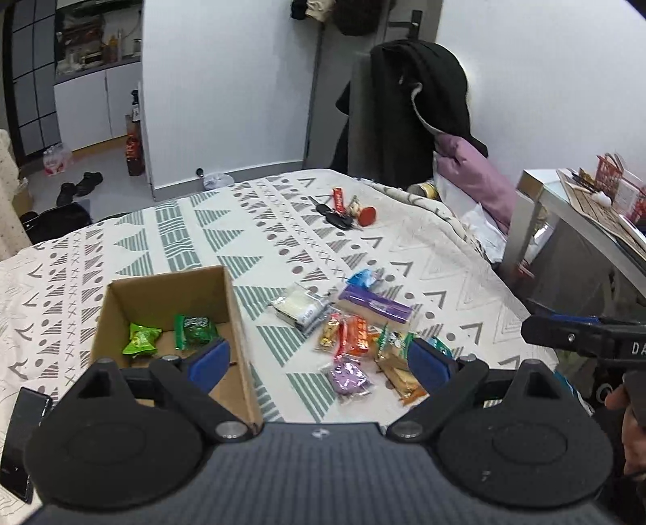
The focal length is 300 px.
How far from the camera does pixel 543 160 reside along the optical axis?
660 mm

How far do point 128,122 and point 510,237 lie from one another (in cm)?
232.5

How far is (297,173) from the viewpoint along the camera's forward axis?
0.75 m

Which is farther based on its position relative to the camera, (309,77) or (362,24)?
(309,77)

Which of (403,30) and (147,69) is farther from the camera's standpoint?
(147,69)

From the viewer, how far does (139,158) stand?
1.57 meters

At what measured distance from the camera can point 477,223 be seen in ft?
2.14

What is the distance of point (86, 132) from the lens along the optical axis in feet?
5.87

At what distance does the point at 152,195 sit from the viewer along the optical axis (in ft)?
4.88

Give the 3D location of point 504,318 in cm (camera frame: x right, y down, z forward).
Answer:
(30.7, 8.1, 42.5)

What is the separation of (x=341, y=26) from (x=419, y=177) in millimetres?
859

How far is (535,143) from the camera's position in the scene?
0.66 metres

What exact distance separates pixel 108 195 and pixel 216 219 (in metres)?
1.44

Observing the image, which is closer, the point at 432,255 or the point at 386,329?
the point at 386,329

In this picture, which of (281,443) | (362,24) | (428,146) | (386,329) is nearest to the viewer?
(281,443)

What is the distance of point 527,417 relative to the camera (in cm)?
5.4

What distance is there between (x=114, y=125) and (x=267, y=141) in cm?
157.1

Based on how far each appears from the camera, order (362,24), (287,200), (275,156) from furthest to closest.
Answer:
(275,156) → (362,24) → (287,200)

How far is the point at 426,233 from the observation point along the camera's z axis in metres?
0.56

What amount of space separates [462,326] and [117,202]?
5.830 feet

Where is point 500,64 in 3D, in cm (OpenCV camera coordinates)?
(57.5, -64.9, 65.1)

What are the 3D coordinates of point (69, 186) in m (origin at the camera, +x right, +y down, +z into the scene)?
(-1.590, -0.527, 1.361)

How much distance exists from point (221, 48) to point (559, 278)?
1.71 meters
